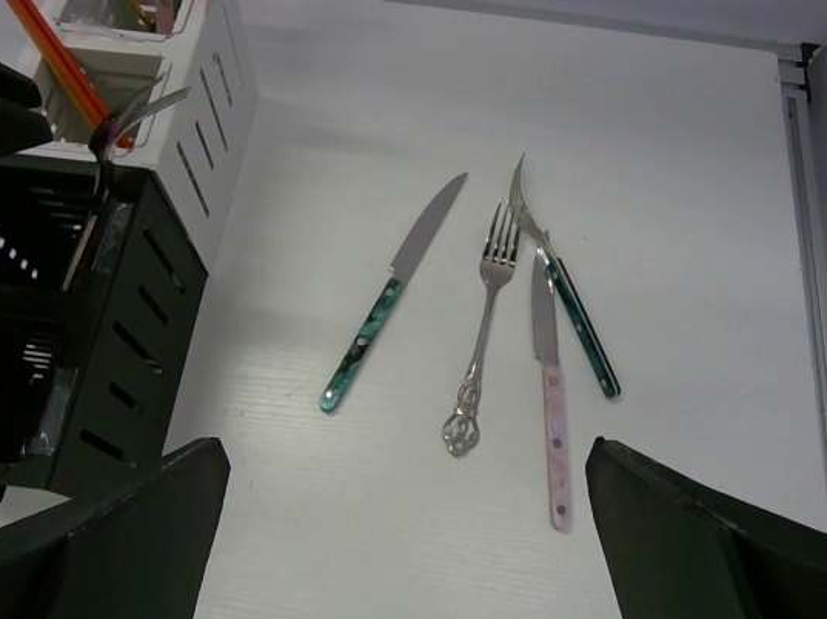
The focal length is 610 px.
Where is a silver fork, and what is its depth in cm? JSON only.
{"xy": [461, 431], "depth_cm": 42.8}
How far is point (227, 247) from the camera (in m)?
0.48
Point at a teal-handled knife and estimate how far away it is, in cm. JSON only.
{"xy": [427, 227], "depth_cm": 48.6}
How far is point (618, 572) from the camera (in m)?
0.13
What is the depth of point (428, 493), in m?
0.41
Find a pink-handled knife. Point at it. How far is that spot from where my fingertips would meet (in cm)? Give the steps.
Where the fingertips would meet: at (402, 452), depth ~ 14.9 cm
Pink-handled knife: at (542, 299), depth ~ 46.5 cm
Forward = object depth - fingertip depth = 46.5 - 14.9 = 31.6 cm
Right of the fingertips ~ 10.7 cm
Down from the fingertips ~ -7.3 cm
Total distance = sqrt(forward**2 + right**2 + down**2) = sqrt(31.6**2 + 10.7**2 + (-7.3)**2) = 34.2 cm
